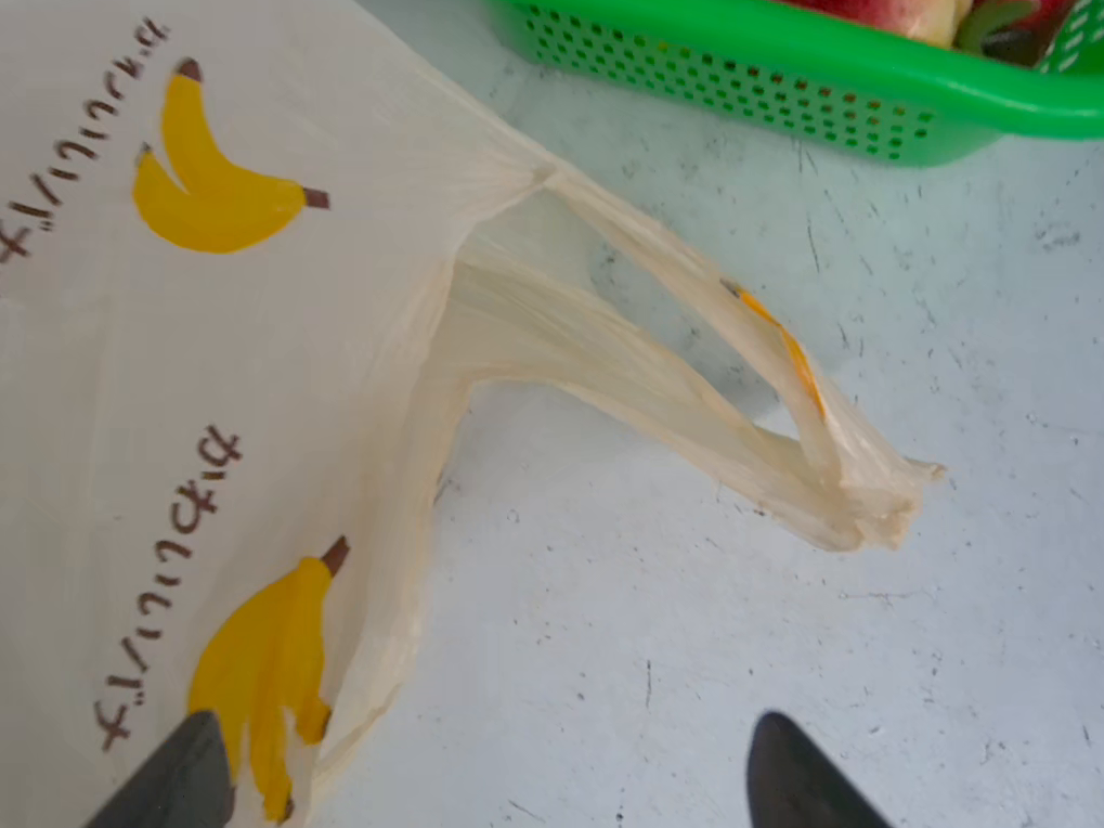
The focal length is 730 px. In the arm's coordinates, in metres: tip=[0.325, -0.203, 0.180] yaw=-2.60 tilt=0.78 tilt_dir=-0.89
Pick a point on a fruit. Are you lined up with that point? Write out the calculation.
Fruit: at (225, 207)
Spot straight below the gripper: (553, 651)
Offset right in the image: about -0.067 m
Offset up in the image: about 0.101 m
Image right, in the arm's axes = (cos(yaw), sin(yaw)) = (cos(-2.60), sin(-2.60)) = (-0.857, -0.516)
Image up, in the arm's axes = (-sin(yaw), cos(yaw)) = (0.516, -0.857)
Move = offset right * image right + offset up * image up = -0.067 * (-0.857, -0.516) + 0.101 * (0.516, -0.857) = (0.110, -0.052) m
Goal = tip + move = (0.325, -0.203) + (0.110, -0.052) = (0.435, -0.255) m
Distance to move = sqrt(0.110^2 + (-0.052)^2) = 0.122 m
Lined up (within 0.02 m)? 0.122 >= 0.02, so no
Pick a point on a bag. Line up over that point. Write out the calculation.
Bag: at (9, 266)
Spot straight below the gripper: (553, 651)
Offset right in the image: about -0.117 m
Offset up in the image: about 0.088 m
Image right, in the arm's axes = (cos(yaw), sin(yaw)) = (cos(-2.60), sin(-2.60)) = (-0.857, -0.516)
Image up, in the arm's axes = (-sin(yaw), cos(yaw)) = (0.516, -0.857)
Move = offset right * image right + offset up * image up = -0.117 * (-0.857, -0.516) + 0.088 * (0.516, -0.857) = (0.146, -0.015) m
Goal = tip + move = (0.325, -0.203) + (0.146, -0.015) = (0.471, -0.218) m
Distance to move = sqrt(0.146^2 + (-0.015)^2) = 0.147 m
Lined up before the move (within 0.02 m)? 0.147 >= 0.02, so no
